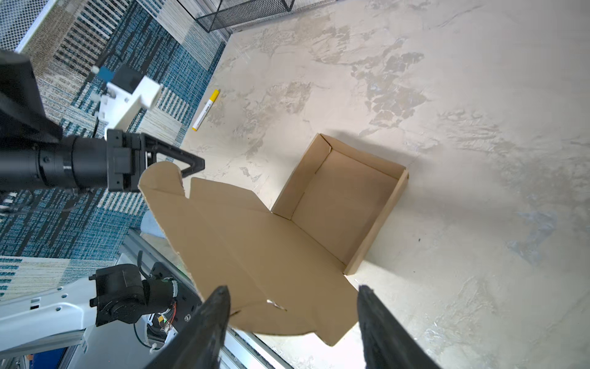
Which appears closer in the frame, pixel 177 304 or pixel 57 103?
pixel 177 304

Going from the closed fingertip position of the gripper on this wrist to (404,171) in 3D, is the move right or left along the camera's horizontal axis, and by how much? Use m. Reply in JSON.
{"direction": "right", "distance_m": 0.155}

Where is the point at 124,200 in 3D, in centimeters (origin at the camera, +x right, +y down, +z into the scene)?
(-52.5, 5.3, 65.2)

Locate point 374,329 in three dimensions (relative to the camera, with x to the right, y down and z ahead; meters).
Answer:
(0.031, 0.050, 0.076)

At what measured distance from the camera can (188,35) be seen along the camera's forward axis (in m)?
0.71

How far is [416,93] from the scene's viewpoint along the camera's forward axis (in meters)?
0.35

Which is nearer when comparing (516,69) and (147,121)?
(516,69)

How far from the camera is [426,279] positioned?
0.27 m

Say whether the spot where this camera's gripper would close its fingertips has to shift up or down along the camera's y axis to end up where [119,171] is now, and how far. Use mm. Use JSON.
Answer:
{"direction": "up", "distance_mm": 63}

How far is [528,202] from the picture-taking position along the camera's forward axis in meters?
0.25

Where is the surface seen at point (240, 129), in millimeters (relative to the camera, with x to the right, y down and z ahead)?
(-137, -132, 556)

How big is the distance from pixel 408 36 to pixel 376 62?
7.0cm

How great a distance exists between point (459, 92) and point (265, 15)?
46.5 cm

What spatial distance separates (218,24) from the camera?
630 millimetres

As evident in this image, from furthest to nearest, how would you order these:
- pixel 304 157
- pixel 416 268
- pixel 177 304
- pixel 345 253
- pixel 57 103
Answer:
pixel 57 103 → pixel 177 304 → pixel 304 157 → pixel 345 253 → pixel 416 268

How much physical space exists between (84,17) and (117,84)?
474 mm

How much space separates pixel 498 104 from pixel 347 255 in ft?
0.97

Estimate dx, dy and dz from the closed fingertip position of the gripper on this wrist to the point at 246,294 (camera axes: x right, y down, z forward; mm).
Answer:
(-30, 17, 39)

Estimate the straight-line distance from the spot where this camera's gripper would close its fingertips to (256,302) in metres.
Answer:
0.05

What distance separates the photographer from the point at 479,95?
309 mm

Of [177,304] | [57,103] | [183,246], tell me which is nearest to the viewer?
[183,246]

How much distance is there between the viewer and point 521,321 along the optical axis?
22.3 cm

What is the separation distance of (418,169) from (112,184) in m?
0.41

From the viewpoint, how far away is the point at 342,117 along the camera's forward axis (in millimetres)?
412

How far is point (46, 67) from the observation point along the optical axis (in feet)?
1.57

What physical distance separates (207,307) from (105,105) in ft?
0.96
